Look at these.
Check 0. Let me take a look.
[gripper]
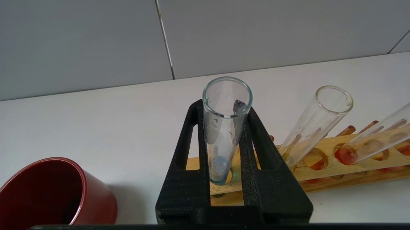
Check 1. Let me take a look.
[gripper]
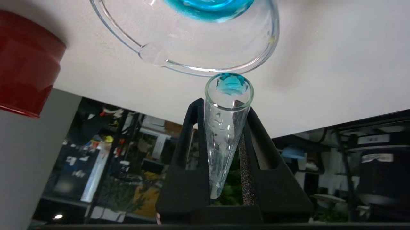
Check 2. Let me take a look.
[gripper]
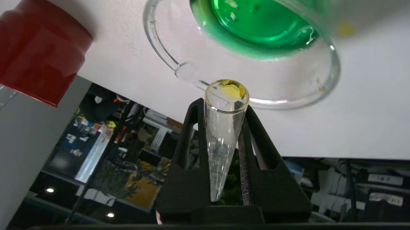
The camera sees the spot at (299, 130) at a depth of 25 cm.
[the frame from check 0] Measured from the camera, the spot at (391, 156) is 19 cm away.
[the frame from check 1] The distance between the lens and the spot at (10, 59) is 19 cm.
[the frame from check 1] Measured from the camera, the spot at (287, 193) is 7 cm away.
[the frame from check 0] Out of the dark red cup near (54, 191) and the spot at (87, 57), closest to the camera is the dark red cup near (54, 191).
